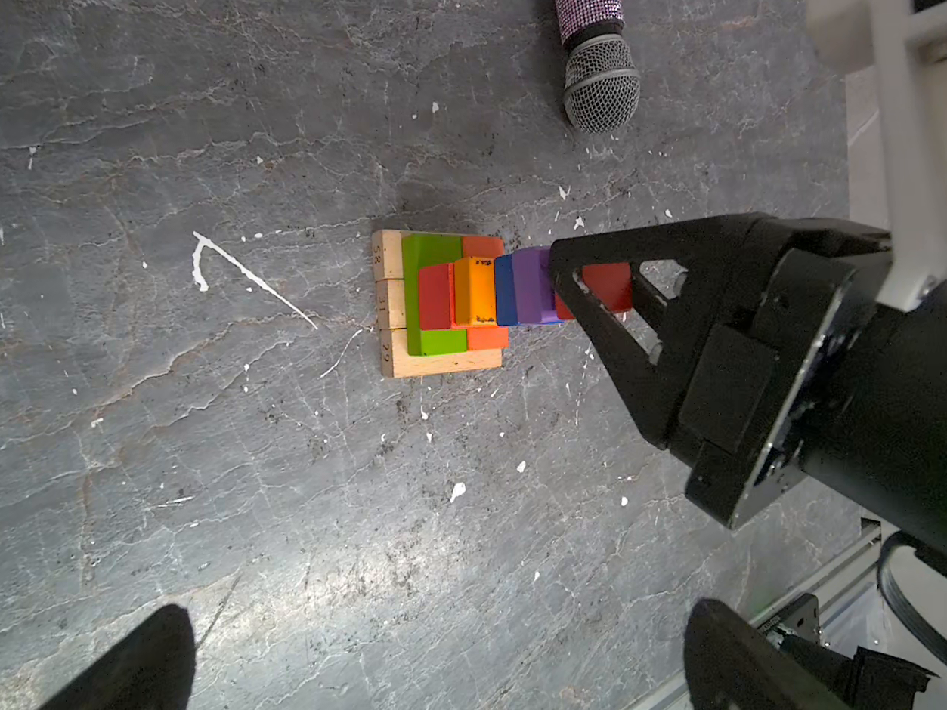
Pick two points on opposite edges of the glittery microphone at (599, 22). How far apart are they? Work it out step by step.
Real span ≈ 3.9 cm
Opposite edges: (560, 26), (622, 20)
Span in pixels = √((622 - 560)² + (26 - 20)²) = 62 px
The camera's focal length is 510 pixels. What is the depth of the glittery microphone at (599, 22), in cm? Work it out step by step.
Depth = focal length · real span / span in pixels = 510 · 3.9 / 62 = 32.1 cm
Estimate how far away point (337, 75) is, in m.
0.271
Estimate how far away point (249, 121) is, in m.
0.246
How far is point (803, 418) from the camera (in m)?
0.130
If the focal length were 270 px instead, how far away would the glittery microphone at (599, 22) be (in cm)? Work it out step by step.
Depth = focal length · real span / span in pixels = 270 · 3.9 / 62 = 17.0 cm
